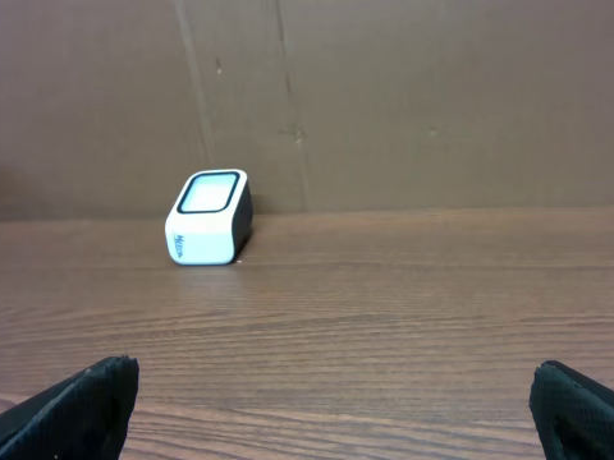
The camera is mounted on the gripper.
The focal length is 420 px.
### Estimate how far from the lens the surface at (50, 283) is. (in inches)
21.8

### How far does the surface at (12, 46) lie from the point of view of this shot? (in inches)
25.9

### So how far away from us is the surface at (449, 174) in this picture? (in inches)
22.7

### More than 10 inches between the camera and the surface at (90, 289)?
Yes.

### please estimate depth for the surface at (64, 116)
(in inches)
27.1

